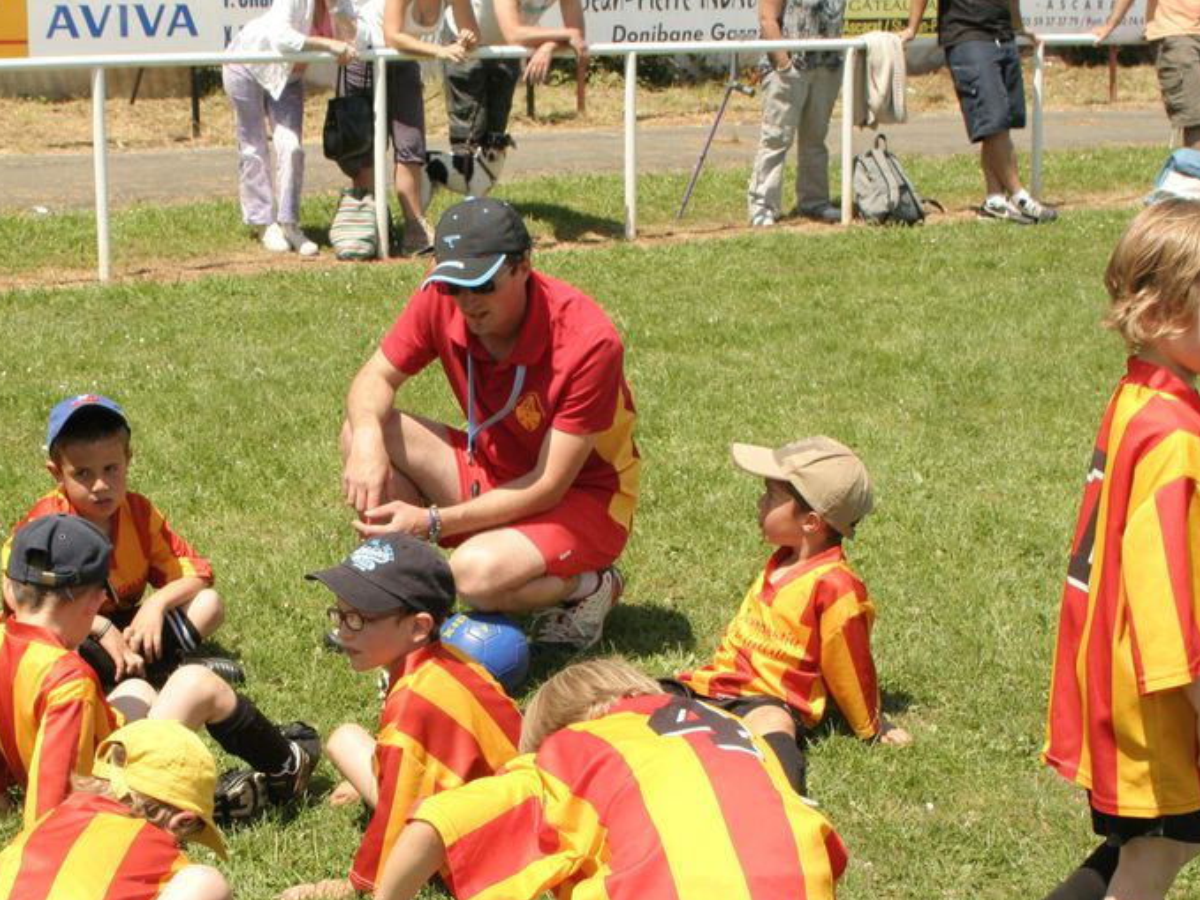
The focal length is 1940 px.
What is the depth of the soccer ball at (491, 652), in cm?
607.8
